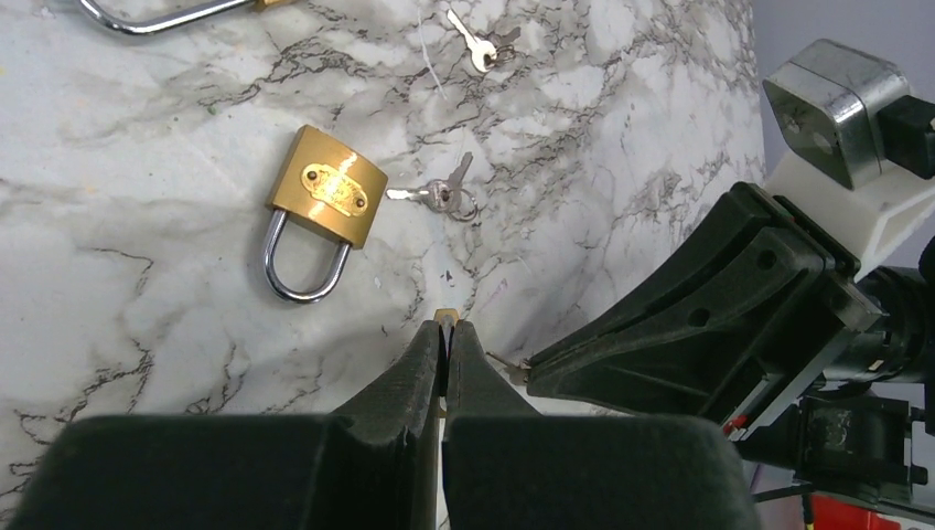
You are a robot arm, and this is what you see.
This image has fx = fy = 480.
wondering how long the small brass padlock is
2.3 inches
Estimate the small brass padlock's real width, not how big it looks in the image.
1.4 inches
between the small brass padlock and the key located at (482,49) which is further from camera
the key
